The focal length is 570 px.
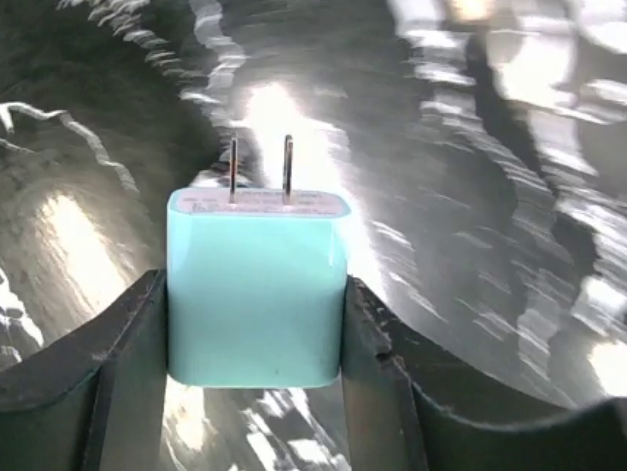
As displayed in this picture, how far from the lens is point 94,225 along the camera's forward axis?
207mm

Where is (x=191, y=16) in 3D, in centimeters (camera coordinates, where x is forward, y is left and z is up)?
(19.7, 4.4, 7.8)

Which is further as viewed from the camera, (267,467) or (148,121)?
(267,467)

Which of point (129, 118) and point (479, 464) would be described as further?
point (129, 118)

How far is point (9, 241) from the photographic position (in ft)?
0.664

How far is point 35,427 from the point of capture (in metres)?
0.054

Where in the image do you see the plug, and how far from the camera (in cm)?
(258, 279), 12.6 cm

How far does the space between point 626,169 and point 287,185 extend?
17.2cm

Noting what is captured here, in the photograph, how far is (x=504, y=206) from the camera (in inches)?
9.37

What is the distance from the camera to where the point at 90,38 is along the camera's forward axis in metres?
0.192

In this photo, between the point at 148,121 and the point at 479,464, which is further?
the point at 148,121

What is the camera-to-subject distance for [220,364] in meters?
0.130

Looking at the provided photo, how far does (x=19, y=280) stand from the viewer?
0.677 feet

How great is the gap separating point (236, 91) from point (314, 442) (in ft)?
0.489

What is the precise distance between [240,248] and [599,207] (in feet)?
0.600

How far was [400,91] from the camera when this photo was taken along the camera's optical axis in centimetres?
21.9

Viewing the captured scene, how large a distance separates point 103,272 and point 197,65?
0.279ft

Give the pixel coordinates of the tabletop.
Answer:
(557,125)

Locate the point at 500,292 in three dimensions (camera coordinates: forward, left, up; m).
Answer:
(0.247, -0.078, -0.024)
